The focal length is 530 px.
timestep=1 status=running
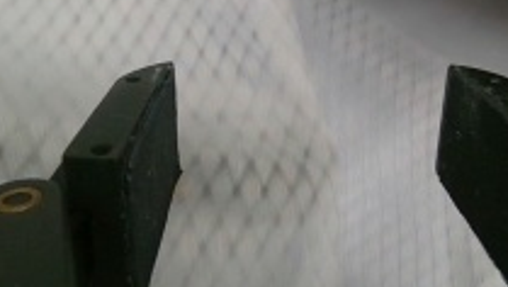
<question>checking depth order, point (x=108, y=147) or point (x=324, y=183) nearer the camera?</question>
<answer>Should be point (x=108, y=147).</answer>
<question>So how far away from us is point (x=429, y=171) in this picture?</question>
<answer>Roughly 17.8 centimeters from the viewpoint.</answer>
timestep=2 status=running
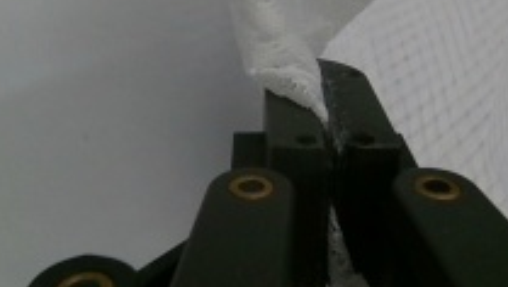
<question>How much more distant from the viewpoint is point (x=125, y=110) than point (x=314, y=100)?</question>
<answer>Depth difference is 5.3 centimeters.</answer>
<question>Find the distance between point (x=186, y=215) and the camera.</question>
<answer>Depth: 14.7 centimeters.</answer>
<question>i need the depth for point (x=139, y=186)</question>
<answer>Close to 14.5 centimeters.</answer>
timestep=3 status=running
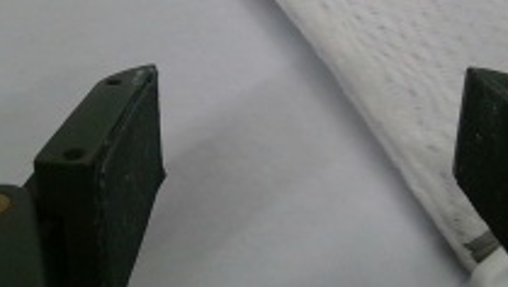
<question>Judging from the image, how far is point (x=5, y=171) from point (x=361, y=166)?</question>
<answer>About 9.1 centimeters.</answer>
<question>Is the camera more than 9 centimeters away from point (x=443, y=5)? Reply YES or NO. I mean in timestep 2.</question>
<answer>YES.</answer>
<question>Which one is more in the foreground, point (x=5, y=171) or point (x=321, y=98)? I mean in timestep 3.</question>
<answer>The nearer one is point (x=5, y=171).</answer>
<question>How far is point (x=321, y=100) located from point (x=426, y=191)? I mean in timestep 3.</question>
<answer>I'd say 3.8 centimeters.</answer>
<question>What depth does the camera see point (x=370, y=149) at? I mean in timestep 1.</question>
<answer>Close to 17.4 centimeters.</answer>
